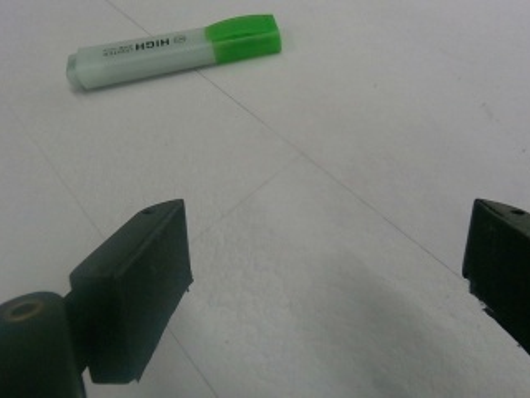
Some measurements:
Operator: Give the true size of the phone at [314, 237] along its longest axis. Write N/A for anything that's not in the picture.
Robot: N/A
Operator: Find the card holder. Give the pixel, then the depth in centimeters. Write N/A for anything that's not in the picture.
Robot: N/A
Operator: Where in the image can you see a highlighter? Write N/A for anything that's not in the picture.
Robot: [176, 52]
